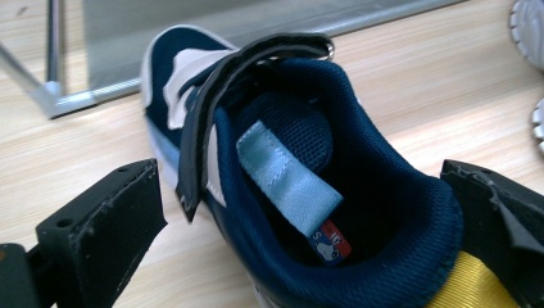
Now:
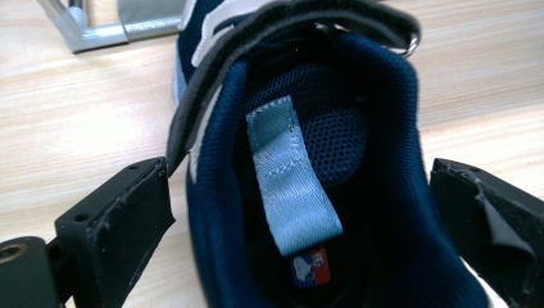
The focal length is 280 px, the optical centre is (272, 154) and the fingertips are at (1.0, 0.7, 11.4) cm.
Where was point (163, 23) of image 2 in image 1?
[125, 85]
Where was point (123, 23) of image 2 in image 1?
[92, 89]
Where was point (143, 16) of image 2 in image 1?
[108, 81]
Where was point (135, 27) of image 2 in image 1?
[101, 91]
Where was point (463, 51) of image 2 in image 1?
[391, 75]
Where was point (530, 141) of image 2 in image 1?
[457, 146]
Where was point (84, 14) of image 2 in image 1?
[58, 86]
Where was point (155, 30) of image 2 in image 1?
[119, 91]
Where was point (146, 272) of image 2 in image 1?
out of view
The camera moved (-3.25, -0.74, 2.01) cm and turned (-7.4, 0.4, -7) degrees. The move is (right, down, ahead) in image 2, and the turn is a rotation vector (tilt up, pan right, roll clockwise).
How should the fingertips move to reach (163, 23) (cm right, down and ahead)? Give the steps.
In image 1: (125, 85)
Lens distortion: small
Corrected for the turn = (125, 85) rotated by (7.4, -0.4, 7) degrees = (128, 26)
Disparity in x = 128 - 163 = -35 px
Pixels from centre = 128 - 272 = -144 px
Depth = (focal length * move right - pixels from centre * move ahead) / disparity = (280 * (-3.25) - (-144) * 2.01) / (-35) = (-910 - (-289.44)) / (-35) = -620.56 / (-35) = 17.7 cm
Right of the camera = (x - centre x) * depth / focal length = (163 - 272) * 17.7 / 280 = -6.9 cm
Down from the camera = (y - centre y) * depth / focal length = (23 - 154) * 17.7 / 280 = -8.3 cm
Offset = (right, down, depth) - fingertips = (-6.9, -8.3, 17.7) - (1.0, 0.7, 11.4) = (-7.9, -9.0, 6.3) cm
Is that point where the fingertips would close? no
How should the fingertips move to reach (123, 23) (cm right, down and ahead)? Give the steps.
In image 1: (92, 89)
Lens distortion: small
Corrected for the turn = (92, 89) rotated by (7.4, -0.4, 7) degrees = (93, 26)
Disparity in x = 93 - 123 = -30 px
Pixels from centre = 93 - 272 = -179 px
Depth = (focal length * move right - pixels from centre * move ahead) / disparity = (280 * (-3.25) - (-179) * 2.01) / (-30) = (-910 - (-359.79)) / (-30) = -550.21 / (-30) = 18.3 cm
Right of the camera = (x - centre x) * depth / focal length = (123 - 272) * 18.3 / 280 = -9.7 cm
Down from the camera = (y - centre y) * depth / focal length = (23 - 154) * 18.3 / 280 = -8.6 cm
Offset = (right, down, depth) - fingertips = (-9.7, -8.6, 18.3) - (1.0, 0.7, 11.4) = (-10.7, -9.3, 6.9) cm
Is that point where the fingertips would close? no
